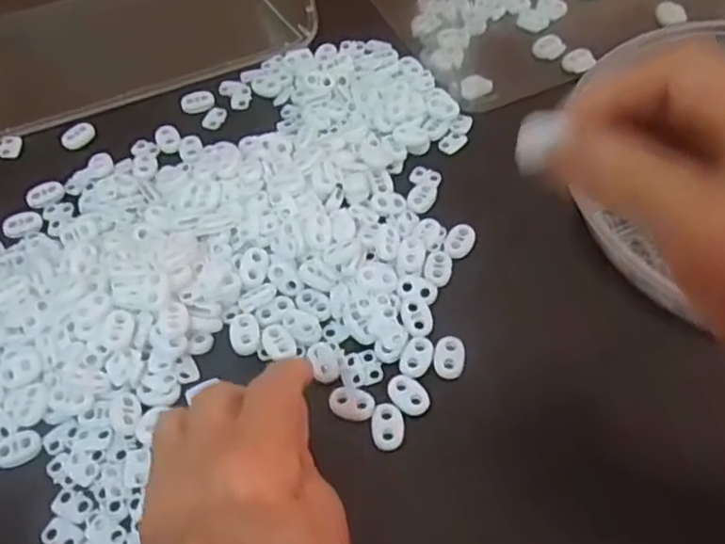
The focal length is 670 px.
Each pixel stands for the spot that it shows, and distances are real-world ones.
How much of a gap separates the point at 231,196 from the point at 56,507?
0.611 feet

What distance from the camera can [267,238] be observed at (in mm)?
378

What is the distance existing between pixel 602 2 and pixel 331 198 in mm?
281

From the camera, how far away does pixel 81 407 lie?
0.33 metres

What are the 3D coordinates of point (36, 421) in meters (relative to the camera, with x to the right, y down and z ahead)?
(-0.161, 0.074, 0.331)

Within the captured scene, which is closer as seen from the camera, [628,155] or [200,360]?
[628,155]

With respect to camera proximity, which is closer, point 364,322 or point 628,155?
point 628,155

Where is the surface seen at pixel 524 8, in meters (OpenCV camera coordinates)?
(0.123, -0.199, 0.507)

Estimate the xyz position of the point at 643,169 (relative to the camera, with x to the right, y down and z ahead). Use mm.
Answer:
(87, -32, 208)

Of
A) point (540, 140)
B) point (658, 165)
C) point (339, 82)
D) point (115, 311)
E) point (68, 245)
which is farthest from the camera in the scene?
point (339, 82)

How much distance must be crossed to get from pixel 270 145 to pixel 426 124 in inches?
4.02

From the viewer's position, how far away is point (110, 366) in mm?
339

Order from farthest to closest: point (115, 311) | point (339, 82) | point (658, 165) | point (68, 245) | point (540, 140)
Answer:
point (339, 82) > point (68, 245) > point (115, 311) > point (540, 140) > point (658, 165)

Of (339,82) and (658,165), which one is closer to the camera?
(658,165)

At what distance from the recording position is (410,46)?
1.601ft

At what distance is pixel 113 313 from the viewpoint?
34.7 centimetres

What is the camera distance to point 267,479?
0.22 metres

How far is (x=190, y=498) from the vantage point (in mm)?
224

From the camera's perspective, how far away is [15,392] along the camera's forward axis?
33.6 centimetres

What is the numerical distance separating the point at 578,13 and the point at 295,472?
1.377 ft

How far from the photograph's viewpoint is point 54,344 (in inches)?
13.54

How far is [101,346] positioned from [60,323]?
2.8 centimetres

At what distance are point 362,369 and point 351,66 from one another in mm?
235
